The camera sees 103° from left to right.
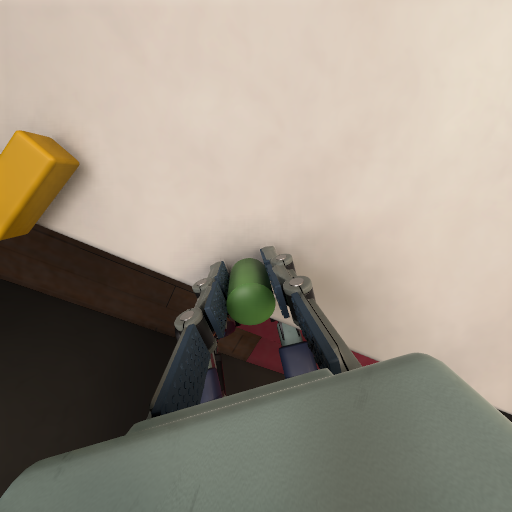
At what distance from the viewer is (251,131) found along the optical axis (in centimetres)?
15.3

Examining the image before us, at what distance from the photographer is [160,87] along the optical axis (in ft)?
0.46

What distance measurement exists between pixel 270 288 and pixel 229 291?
30 millimetres

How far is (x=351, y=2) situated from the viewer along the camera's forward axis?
13.2cm

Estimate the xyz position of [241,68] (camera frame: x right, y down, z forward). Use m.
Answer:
(-0.010, -0.131, 0.140)

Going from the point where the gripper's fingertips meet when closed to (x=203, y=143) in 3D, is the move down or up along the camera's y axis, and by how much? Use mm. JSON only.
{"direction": "up", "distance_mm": 103}

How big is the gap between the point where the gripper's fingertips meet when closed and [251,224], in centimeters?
4.6

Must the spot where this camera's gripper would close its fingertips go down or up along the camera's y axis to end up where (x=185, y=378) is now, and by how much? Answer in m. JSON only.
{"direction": "down", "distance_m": 0.035}

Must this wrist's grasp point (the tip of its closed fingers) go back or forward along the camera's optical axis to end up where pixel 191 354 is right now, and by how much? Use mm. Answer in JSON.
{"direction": "back", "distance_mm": 76}

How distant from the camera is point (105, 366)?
821 mm

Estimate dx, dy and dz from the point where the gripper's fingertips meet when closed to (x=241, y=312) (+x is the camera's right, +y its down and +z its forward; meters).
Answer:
(-0.002, 0.024, -0.026)

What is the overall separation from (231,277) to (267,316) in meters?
0.04

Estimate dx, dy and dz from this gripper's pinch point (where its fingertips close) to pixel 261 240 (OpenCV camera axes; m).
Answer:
(0.013, -0.031, 0.014)

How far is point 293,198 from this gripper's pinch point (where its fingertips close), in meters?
0.08

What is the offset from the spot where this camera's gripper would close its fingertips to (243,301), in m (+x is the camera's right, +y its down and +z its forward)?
(0.000, 0.015, -0.029)

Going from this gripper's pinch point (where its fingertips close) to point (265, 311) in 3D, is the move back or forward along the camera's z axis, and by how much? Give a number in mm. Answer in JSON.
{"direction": "back", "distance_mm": 25}

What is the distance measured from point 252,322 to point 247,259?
59mm

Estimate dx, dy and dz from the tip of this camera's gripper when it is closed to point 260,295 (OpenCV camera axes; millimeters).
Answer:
(11, 11, -30)

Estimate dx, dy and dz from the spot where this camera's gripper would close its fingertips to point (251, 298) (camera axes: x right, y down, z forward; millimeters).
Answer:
(5, 13, -30)

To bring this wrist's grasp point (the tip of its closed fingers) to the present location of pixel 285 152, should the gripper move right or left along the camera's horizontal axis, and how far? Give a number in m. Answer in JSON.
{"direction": "right", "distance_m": 0.032}
